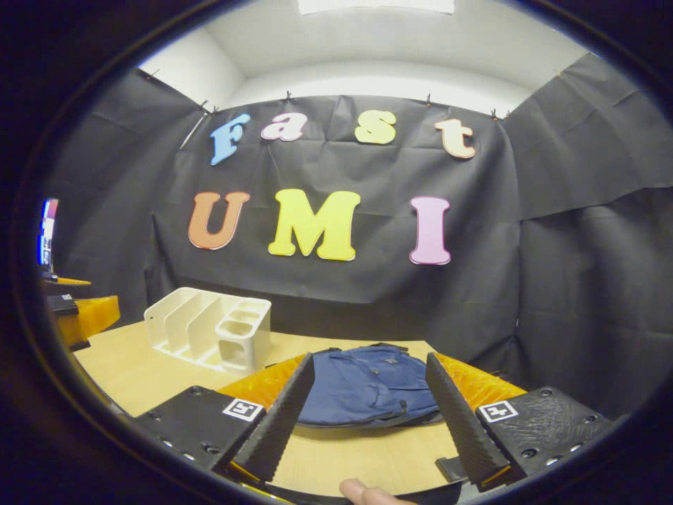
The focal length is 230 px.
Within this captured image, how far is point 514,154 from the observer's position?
0.740 metres

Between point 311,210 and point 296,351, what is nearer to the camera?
point 296,351

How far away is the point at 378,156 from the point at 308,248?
544 millimetres

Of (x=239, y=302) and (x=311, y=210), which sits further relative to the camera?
(x=311, y=210)

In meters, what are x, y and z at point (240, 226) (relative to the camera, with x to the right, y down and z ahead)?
(-0.417, -0.137, 0.938)

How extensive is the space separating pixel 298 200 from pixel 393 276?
1.698ft

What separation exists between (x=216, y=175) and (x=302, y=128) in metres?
0.489

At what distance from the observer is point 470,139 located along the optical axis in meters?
0.849

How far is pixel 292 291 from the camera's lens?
0.878 m

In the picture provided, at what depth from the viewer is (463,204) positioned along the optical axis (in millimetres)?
815

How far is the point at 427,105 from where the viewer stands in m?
0.926

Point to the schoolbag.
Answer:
(369,386)

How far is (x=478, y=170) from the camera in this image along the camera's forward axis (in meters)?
0.806

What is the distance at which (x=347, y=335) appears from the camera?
0.867 metres

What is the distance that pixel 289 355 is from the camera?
2.218ft

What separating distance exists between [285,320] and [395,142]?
0.991 meters

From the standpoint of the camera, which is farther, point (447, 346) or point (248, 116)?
point (248, 116)

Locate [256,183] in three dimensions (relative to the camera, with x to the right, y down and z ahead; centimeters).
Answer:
(-36.7, -36.0, 96.8)
